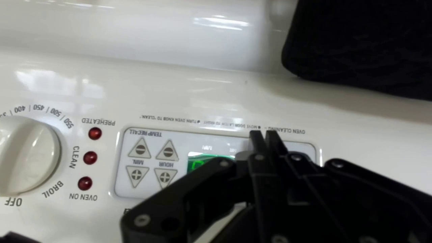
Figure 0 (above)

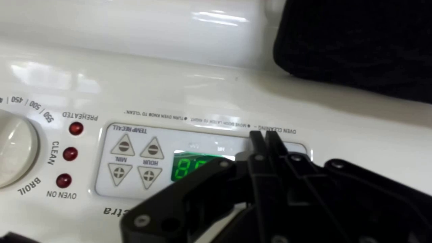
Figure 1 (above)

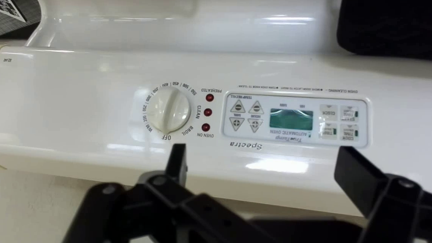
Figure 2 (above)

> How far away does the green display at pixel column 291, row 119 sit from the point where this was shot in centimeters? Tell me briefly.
Close to 29.7 centimeters.
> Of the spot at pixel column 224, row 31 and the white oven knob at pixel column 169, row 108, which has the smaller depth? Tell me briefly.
The white oven knob at pixel column 169, row 108 is nearer.
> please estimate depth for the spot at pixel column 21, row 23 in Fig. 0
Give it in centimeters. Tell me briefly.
Around 28.4 centimeters.
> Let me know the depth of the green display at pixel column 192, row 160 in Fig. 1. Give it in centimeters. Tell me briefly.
17.4 centimeters.
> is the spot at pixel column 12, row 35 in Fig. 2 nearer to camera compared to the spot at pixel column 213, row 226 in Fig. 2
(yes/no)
No.
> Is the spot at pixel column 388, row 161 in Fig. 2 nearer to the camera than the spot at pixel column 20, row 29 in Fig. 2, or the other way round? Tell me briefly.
I'd say the spot at pixel column 388, row 161 in Fig. 2.
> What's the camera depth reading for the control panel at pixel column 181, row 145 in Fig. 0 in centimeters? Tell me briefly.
I'd estimate 18.3 centimeters.
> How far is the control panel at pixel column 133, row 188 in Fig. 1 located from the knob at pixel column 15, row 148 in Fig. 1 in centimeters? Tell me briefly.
About 7.7 centimeters.
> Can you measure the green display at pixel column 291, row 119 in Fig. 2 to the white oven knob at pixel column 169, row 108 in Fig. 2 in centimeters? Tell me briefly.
Looks like 13.1 centimeters.
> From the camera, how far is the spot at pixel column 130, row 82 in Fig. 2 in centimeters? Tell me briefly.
Close to 34.0 centimeters.
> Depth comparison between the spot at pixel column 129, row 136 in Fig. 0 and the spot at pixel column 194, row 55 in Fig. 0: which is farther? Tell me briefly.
Farther: the spot at pixel column 194, row 55 in Fig. 0
